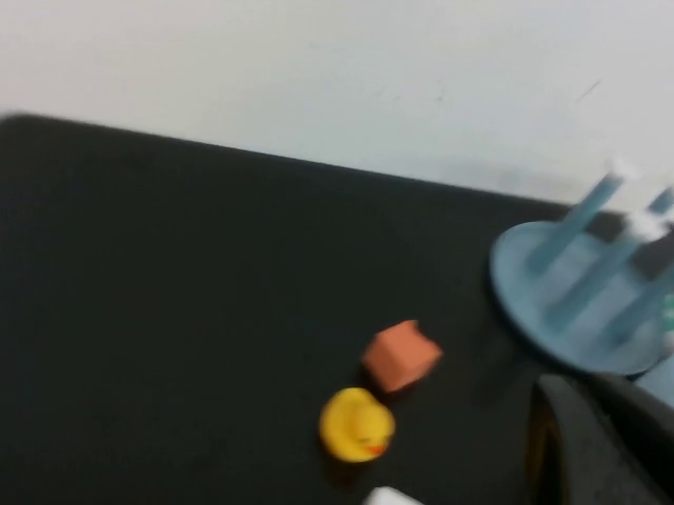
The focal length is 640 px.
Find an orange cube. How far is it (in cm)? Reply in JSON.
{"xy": [401, 355], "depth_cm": 51.4}
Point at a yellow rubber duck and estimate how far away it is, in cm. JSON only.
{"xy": [356, 426], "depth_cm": 45.5}
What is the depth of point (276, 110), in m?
0.654
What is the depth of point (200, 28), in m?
0.579
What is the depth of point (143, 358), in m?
0.480
